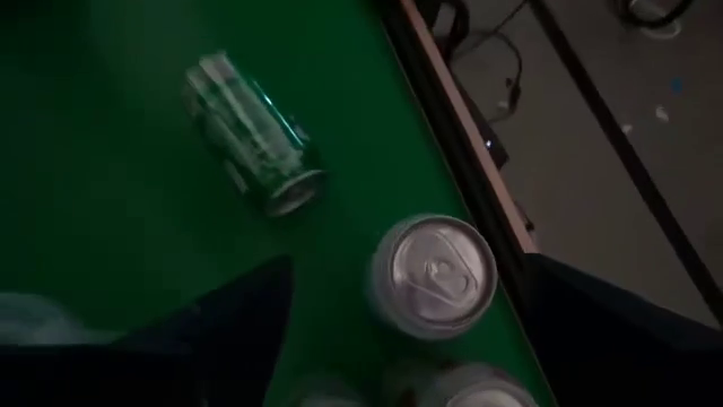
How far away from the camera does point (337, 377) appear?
277 mm

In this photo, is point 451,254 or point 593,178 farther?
point 593,178

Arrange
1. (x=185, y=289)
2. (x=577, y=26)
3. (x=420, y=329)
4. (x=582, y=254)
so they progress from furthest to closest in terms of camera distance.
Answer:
(x=577, y=26), (x=582, y=254), (x=185, y=289), (x=420, y=329)

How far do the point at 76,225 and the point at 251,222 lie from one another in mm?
138

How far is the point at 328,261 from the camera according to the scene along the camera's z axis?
0.988 feet

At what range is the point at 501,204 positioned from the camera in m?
0.311

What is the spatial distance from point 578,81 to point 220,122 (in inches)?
60.51

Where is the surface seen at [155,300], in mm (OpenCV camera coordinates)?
(-159, 73, 281)

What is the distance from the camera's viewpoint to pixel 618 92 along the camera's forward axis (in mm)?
1416

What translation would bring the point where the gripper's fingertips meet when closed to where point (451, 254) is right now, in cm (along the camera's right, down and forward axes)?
(3.5, 0.7, 8.0)

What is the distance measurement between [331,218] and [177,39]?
0.749 ft

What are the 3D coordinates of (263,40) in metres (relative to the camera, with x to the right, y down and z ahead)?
(-0.096, -0.159, 0.356)

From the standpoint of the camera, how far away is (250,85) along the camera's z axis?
0.897 feet

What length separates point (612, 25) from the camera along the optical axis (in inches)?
59.52

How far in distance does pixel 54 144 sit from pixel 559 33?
169.6 centimetres

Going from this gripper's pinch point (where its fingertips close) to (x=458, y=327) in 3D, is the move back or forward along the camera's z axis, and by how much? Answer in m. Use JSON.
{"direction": "forward", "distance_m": 0.070}

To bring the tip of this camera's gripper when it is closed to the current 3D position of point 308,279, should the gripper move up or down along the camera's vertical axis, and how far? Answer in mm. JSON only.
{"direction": "down", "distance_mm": 41}

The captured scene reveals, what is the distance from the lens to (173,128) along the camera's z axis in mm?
322

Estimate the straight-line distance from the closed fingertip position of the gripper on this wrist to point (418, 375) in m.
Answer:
0.126

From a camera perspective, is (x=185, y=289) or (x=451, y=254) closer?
(x=451, y=254)

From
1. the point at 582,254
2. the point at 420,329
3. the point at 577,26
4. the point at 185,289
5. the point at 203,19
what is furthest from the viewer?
the point at 577,26

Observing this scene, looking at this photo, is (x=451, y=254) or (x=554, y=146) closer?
(x=451, y=254)

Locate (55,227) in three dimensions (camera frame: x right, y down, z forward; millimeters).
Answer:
(-244, 18, 290)

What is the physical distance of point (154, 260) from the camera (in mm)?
289

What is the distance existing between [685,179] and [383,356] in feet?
5.143

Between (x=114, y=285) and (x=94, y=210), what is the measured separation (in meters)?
0.065

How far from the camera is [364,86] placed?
35.1 centimetres
